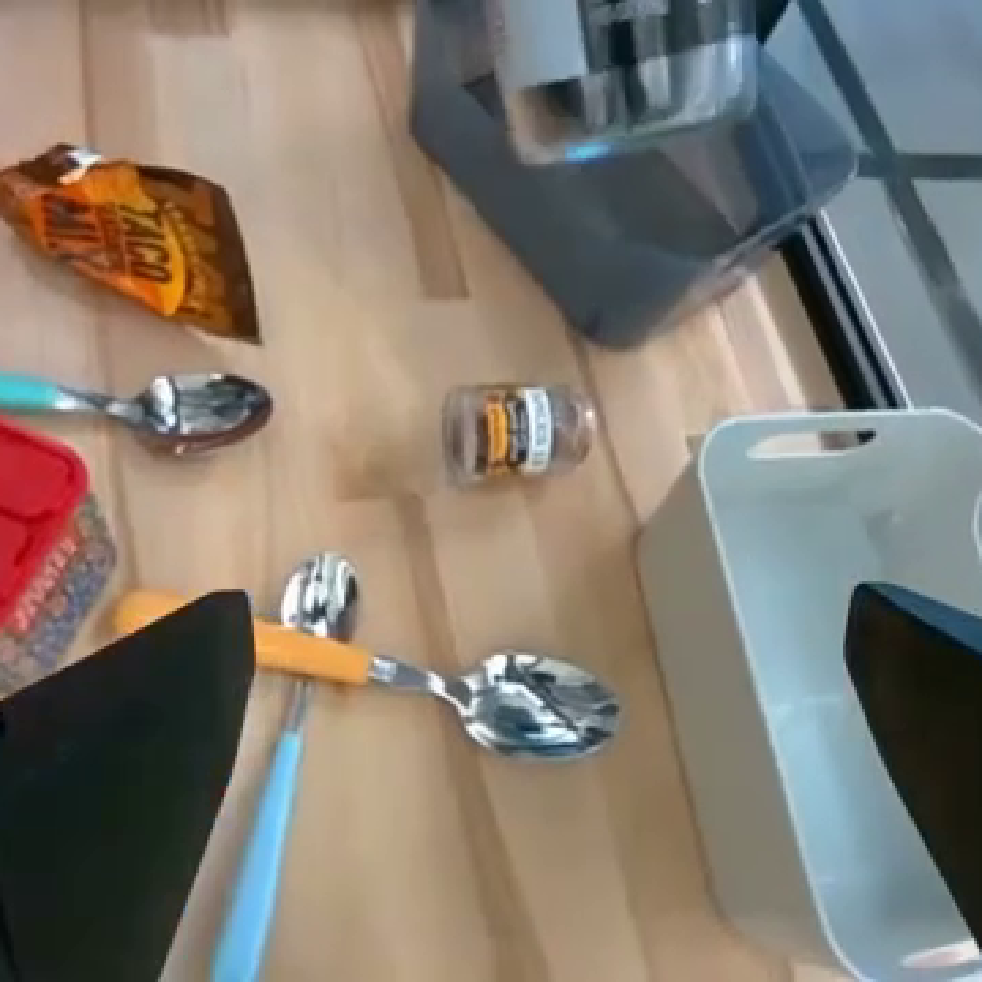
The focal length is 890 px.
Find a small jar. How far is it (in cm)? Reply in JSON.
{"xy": [516, 432], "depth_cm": 35.9}
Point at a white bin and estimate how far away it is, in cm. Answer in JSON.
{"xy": [778, 634], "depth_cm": 39.1}
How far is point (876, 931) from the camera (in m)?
0.35
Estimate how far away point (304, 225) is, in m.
0.42
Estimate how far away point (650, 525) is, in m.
0.37
